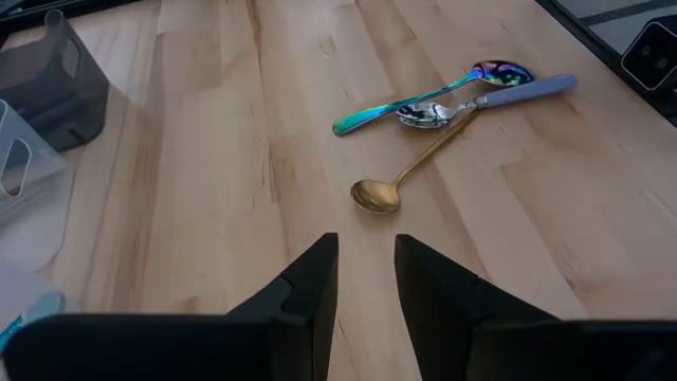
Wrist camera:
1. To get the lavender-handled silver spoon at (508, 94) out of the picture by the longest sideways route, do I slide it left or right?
left
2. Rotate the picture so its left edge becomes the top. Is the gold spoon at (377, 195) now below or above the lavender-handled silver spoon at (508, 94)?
above
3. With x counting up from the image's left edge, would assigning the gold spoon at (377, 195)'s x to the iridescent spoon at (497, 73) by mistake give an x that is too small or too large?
too small
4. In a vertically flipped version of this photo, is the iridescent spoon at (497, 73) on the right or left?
right
